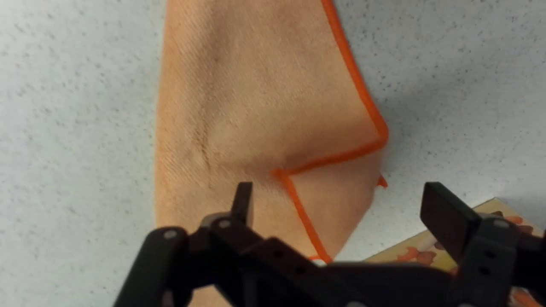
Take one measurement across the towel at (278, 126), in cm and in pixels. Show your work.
Actual size ≈ 16.1 cm
Opposite edges: (157, 115), (387, 136)
Size in pixels = sqrt((387 - 157)^2 + (136 - 115)^2) = 231 px
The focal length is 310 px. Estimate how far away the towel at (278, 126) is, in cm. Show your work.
Depth = focal length * actual size / size in pixels = 310 * 16.1 / 231 = 21.6 cm
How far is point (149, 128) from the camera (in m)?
0.196
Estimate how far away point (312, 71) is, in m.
0.197
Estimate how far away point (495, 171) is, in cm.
28.1
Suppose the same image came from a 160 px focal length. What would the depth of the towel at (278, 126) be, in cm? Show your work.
Depth = focal length * actual size / size in pixels = 160 * 16.1 / 231 = 11.2 cm
